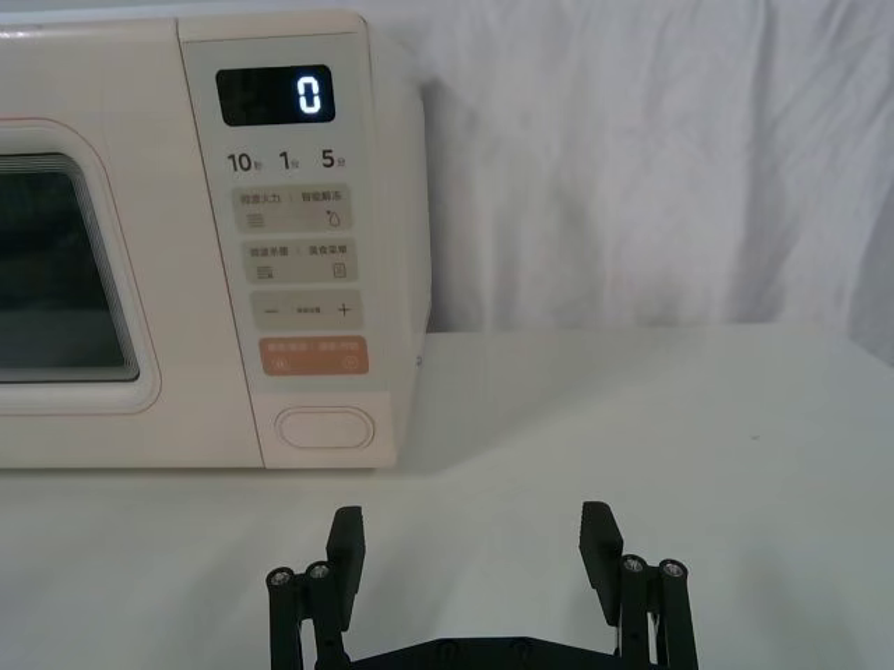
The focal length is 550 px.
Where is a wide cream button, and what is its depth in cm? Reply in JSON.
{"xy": [324, 429], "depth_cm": 31.5}
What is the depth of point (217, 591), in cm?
26.5
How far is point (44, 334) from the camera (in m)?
0.300
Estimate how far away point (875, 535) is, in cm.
28.5
